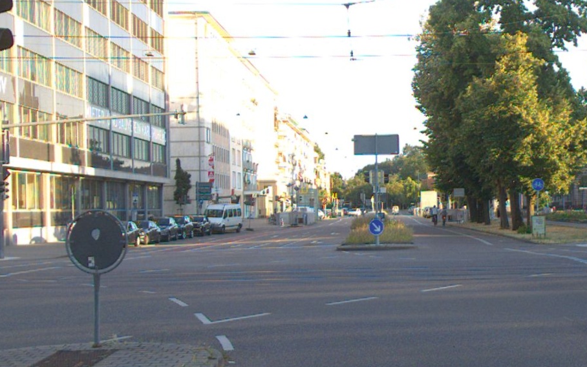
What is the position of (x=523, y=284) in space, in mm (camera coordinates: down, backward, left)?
(1891, -20199, -4531)

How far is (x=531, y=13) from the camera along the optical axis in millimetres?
70001

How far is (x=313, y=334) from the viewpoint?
43.9 ft

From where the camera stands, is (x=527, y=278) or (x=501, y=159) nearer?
(x=527, y=278)

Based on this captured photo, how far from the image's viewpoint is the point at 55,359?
11083 mm

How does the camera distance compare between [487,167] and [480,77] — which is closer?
[480,77]

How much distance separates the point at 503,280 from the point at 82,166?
55.8 metres

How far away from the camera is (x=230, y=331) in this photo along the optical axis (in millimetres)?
14045

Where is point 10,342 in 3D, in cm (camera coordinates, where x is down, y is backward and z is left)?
(195, -1389, 363)

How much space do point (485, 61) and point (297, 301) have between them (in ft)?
169

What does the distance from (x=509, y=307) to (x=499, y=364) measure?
6013mm

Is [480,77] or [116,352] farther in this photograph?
[480,77]

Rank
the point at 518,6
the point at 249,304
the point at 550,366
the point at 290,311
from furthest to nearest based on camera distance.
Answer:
the point at 518,6, the point at 249,304, the point at 290,311, the point at 550,366

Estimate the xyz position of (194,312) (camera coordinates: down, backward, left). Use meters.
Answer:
(1.93, -16.57, 1.53)

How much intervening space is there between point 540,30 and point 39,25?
101ft

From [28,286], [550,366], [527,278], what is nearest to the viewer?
[550,366]

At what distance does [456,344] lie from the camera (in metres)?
12.4

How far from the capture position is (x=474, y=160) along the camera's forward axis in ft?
239

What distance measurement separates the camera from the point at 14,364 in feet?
35.5

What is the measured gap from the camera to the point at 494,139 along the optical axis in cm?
5894

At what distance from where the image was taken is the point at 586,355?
11226 millimetres

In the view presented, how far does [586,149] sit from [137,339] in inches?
1971

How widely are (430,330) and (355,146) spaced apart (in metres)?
32.8
